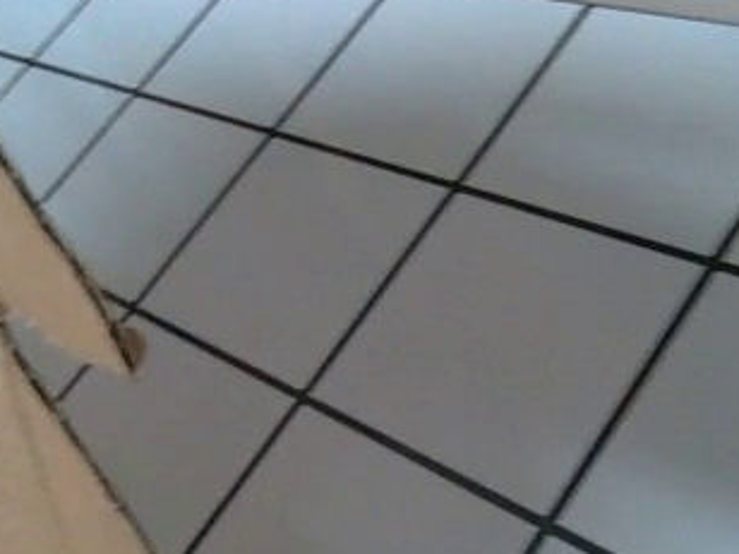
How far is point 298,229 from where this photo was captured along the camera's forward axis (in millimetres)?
384

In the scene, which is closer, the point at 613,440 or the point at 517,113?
the point at 613,440

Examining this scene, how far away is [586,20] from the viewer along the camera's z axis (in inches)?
15.56

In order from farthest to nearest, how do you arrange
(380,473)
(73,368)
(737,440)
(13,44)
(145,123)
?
1. (13,44)
2. (145,123)
3. (73,368)
4. (380,473)
5. (737,440)

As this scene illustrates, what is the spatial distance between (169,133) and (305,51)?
7.5 cm

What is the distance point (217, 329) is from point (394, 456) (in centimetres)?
9.8

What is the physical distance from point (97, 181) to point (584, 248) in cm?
24.0

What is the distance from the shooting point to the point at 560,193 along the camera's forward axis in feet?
1.140

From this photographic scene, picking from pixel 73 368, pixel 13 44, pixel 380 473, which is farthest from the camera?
pixel 13 44

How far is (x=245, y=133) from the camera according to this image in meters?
0.432

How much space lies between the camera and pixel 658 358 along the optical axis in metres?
0.295

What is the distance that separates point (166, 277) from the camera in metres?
0.396

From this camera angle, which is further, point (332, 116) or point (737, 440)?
point (332, 116)

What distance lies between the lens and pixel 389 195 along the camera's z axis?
0.376 metres

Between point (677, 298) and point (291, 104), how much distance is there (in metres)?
0.201

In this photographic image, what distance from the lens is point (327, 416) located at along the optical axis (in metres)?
0.324

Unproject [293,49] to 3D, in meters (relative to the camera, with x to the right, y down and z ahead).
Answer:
(-0.036, -0.106, 0.455)

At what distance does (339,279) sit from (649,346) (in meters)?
0.117

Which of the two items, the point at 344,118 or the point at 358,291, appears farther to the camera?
the point at 344,118

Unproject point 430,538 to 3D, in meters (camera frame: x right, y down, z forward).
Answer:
(0.018, 0.079, 0.284)

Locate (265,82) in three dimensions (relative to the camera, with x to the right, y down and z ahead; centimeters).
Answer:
(-4.9, -8.9, 44.8)

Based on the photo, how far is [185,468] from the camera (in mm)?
332

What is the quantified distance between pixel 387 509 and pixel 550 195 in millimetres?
128
